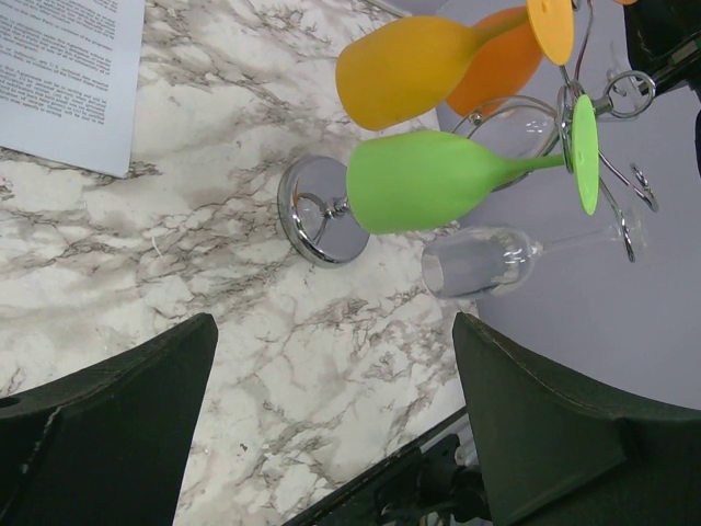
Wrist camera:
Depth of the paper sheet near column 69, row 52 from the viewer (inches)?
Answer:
14.9in
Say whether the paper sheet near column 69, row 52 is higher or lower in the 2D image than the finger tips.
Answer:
Higher
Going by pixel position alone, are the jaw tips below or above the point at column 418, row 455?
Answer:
Above
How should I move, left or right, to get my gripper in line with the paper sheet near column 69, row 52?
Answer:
Left
